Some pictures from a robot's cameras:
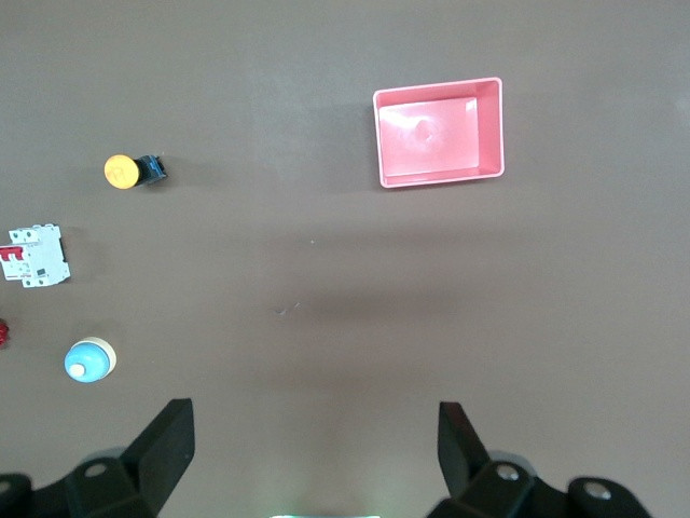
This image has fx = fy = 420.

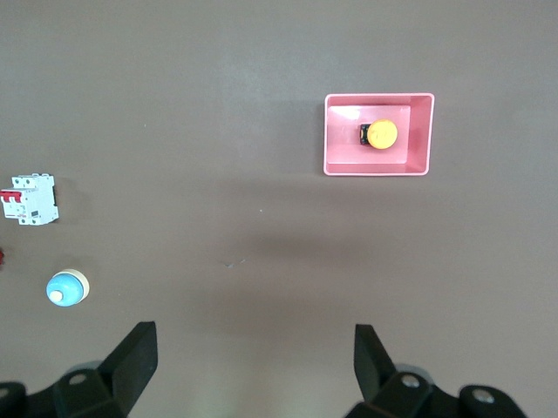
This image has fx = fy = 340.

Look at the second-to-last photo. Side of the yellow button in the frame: left.
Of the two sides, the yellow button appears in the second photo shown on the right.
